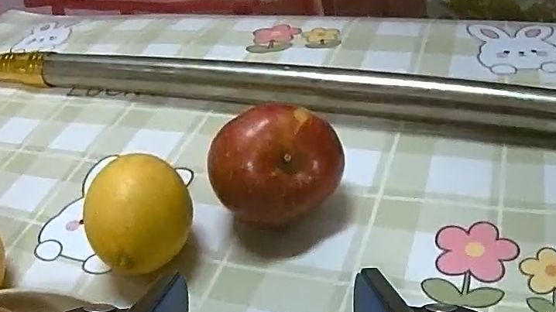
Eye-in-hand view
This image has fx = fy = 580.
Grasp planning: width of the lemon at pixel x=135, y=207? 6 cm
In the real world, how wide is the apple at pixel x=278, y=159? 7 cm
Can you tell how far the lemon at pixel x=135, y=207 is from the camera? 26 cm
